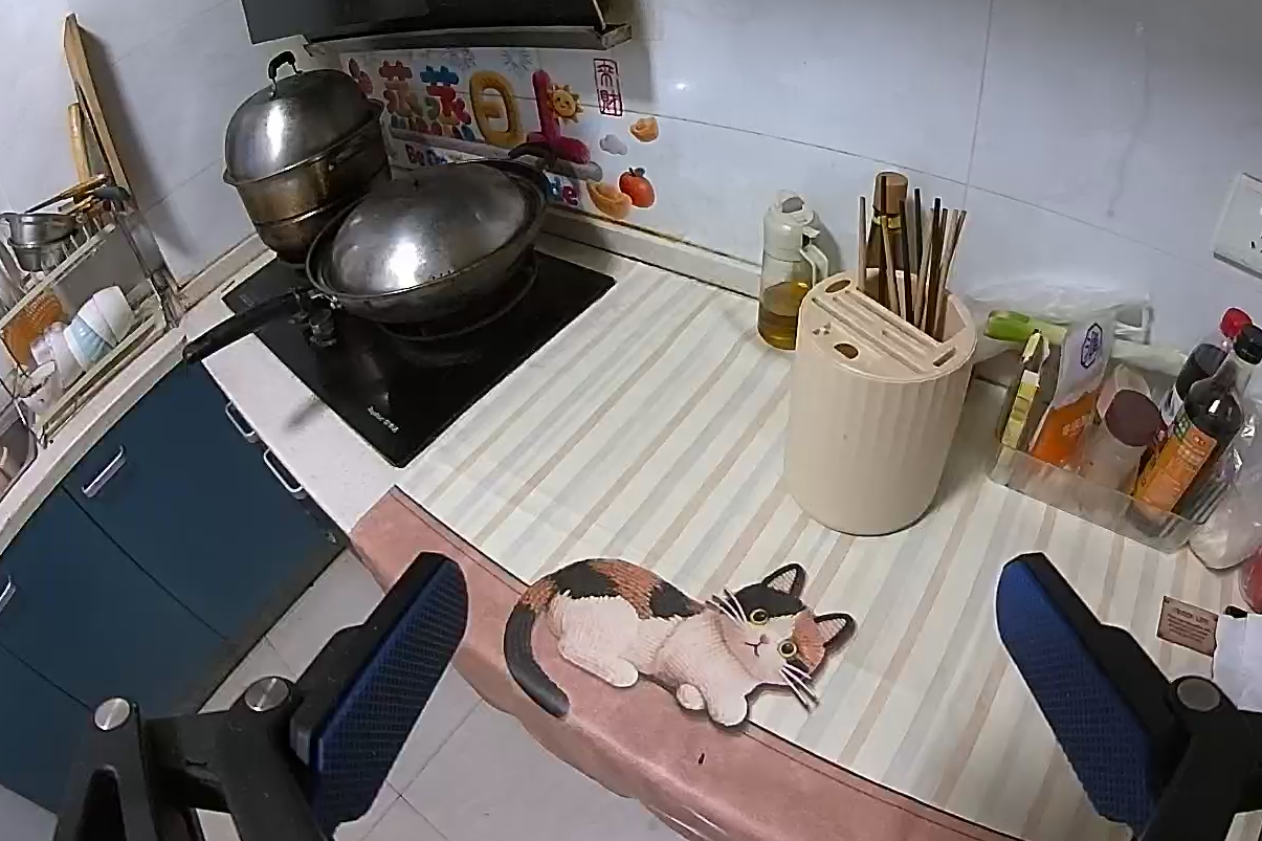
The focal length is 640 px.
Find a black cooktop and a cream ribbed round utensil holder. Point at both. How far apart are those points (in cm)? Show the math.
Black cooktop: at (400, 388), depth ≈ 75.4 cm
Cream ribbed round utensil holder: at (878, 392), depth ≈ 46.6 cm
Gap across the image ≈ 53.3 cm
Depth gap = 75.4 - 46.6 = 28.8 cm
Total distance = sqrt(gap across the image^2 + depth gap^2) = sqrt(53.3^2 + 28.8^2) = 60.6 cm
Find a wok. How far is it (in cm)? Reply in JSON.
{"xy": [429, 241], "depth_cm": 72.1}
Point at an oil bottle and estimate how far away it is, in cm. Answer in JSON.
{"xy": [796, 265], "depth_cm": 70.6}
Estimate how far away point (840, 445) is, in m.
0.517
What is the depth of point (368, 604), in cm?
133.4
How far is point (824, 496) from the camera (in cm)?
57.0
